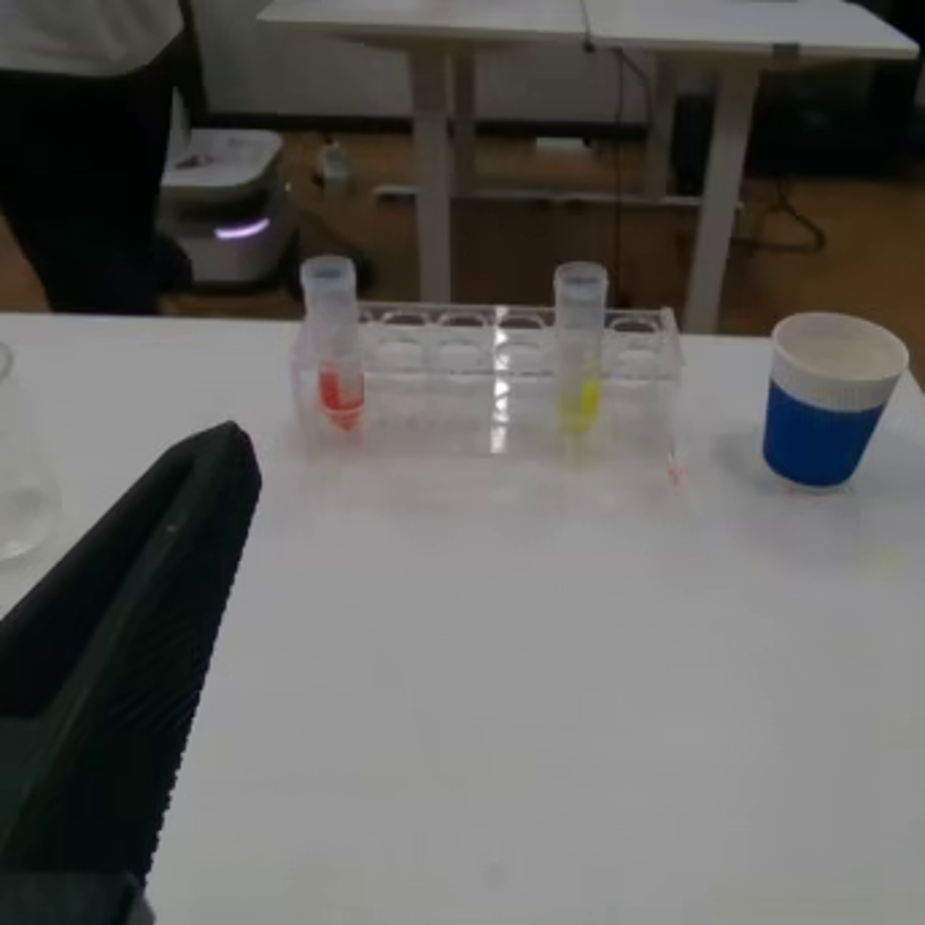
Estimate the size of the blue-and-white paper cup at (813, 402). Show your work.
Actual size ≈ 10.4 cm
Opposite edges: (779, 472), (855, 320)
Apparent size = √((855 - 779)² + (472 - 320)²) = 170 px
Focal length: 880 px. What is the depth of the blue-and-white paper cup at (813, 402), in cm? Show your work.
Depth = focal length · actual size / apparent size = 880 · 10.4 / 170 = 53.8 cm
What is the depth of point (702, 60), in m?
1.585
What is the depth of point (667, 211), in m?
2.789
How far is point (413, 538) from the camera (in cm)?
51.1
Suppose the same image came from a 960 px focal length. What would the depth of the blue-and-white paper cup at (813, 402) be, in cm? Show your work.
Depth = focal length · actual size / apparent size = 960 · 10.4 / 170 = 58.7 cm
